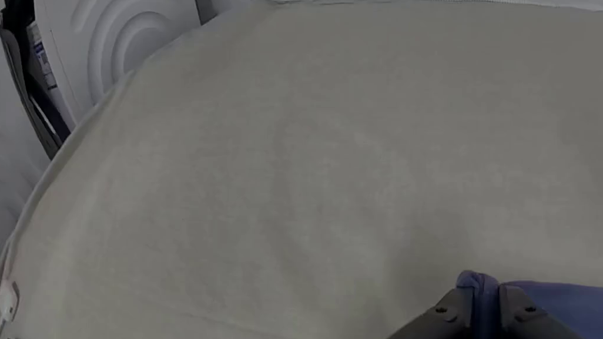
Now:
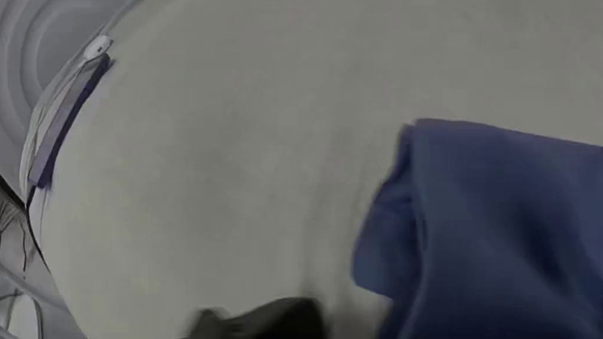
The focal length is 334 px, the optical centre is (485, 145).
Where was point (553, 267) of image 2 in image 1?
moved
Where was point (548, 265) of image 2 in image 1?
moved
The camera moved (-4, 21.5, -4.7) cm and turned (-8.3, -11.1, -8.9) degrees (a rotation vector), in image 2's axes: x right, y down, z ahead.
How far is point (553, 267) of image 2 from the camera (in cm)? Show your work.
In image 1: it moved, so can't triangulate
Depth: about 9.2 cm
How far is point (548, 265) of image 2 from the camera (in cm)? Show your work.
In image 1: it moved, so can't triangulate
Depth: about 9.2 cm
